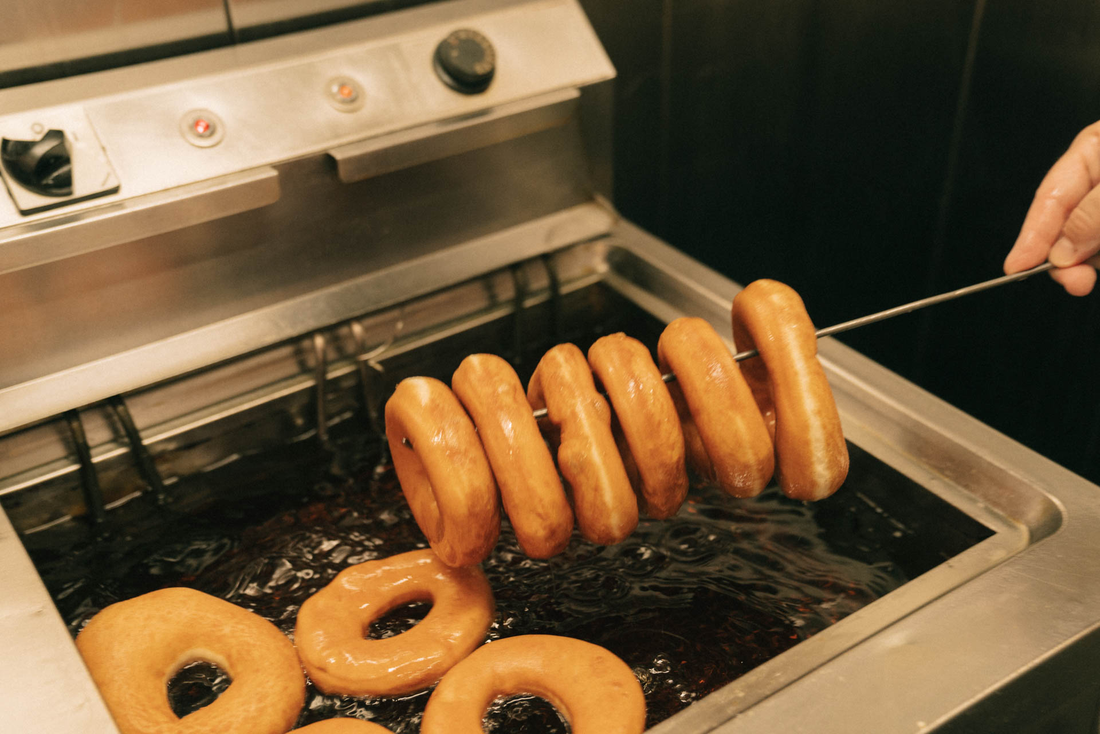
depth from camera for the metal skewer at (x=891, y=312)
Tell me briefly.
Roughly 60 centimeters from the viewpoint.
With the row of donuts on skewer at (x=619, y=441) as zero, what's the depth of the surface at (x=321, y=289)? Tell me briefly.
13 centimeters behind.
What depth would a depth sensor at the camera report for the surface at (x=97, y=55)? Tell me briefly.
69 centimeters, roughly.
distance camera the glazed donut at (x=792, y=389)
Tell me briefly.
56 centimeters from the camera.
Quick one: depth of the surface at (x=1054, y=510)? Tell me briefly.
Approximately 59 centimeters.
